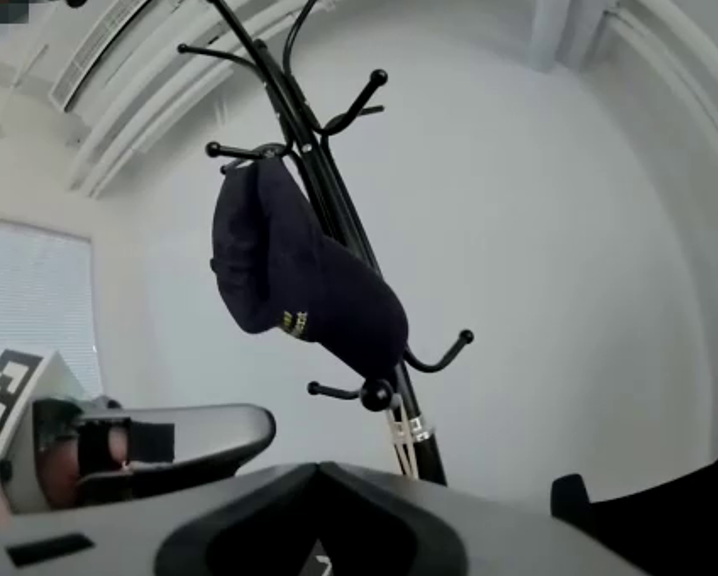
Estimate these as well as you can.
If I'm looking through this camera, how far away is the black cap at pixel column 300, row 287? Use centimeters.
Approx. 21.0 cm
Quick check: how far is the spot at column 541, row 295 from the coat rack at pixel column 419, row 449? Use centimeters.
Approx. 78.7 cm
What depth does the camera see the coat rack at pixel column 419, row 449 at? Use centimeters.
Approx. 24.2 cm
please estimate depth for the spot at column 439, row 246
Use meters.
Approx. 0.902 m
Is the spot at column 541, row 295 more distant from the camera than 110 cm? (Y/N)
N
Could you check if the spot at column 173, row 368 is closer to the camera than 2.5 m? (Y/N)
Y
